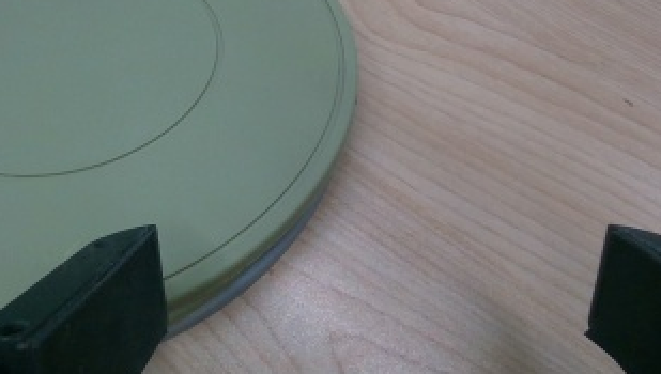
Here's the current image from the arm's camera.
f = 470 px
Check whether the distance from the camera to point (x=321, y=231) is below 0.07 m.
No
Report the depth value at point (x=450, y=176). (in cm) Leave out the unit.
13.6
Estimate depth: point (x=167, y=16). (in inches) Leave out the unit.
5.2
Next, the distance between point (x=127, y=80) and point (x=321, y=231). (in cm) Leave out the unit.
6.2
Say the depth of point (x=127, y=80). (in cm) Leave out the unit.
11.6
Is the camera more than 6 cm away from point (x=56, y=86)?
Yes
